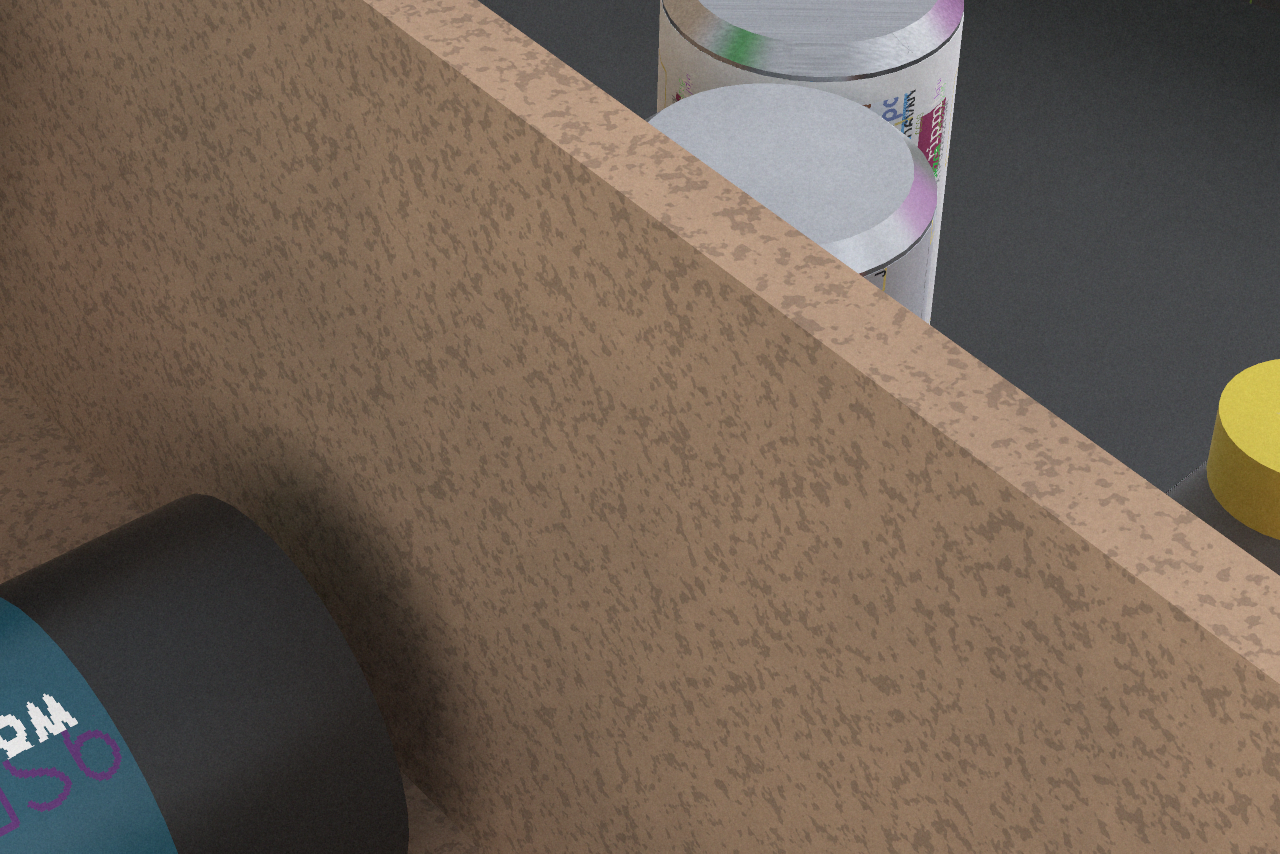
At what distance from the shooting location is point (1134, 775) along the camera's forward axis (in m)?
0.351

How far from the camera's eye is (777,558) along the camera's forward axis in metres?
0.396

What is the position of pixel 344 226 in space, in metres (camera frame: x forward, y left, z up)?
(0.460, 0.047, 0.032)

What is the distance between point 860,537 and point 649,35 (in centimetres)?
37.1

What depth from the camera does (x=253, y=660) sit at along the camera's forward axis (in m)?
0.456

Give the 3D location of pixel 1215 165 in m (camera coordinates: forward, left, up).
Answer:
(0.692, -0.138, 0.063)

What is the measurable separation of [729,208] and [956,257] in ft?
0.922

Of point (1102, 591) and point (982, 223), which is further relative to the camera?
point (982, 223)

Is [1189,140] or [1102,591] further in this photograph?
[1189,140]

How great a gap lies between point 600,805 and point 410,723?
61mm

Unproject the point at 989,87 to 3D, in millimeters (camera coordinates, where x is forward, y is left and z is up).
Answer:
(715, -87, 84)

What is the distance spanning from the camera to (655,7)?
29.13 inches

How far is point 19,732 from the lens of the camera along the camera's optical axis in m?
0.439

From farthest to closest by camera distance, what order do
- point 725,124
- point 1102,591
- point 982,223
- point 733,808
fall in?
point 982,223, point 725,124, point 733,808, point 1102,591

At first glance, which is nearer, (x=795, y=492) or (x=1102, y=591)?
(x=1102, y=591)

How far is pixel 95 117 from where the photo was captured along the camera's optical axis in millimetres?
523

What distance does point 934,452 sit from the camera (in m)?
0.356

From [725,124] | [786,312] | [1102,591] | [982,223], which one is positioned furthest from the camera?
[982,223]

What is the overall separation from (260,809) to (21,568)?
140mm

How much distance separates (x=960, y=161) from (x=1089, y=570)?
360mm

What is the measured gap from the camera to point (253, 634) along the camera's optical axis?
45.7cm

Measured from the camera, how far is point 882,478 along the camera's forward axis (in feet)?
1.207

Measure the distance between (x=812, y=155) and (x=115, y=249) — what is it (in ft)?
0.494
